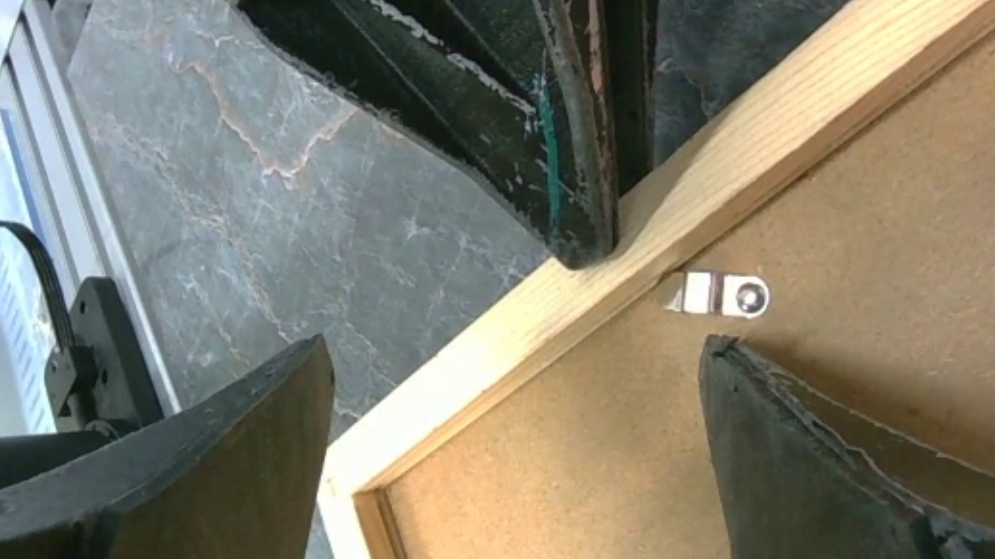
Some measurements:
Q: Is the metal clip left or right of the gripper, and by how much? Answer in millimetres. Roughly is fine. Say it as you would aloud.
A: thirty-five millimetres right
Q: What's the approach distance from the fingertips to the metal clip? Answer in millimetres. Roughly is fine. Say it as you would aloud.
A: twelve millimetres
